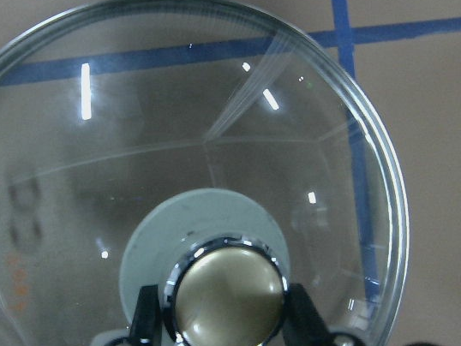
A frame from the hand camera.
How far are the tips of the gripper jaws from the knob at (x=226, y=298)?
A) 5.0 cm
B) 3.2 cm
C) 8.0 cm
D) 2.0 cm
B
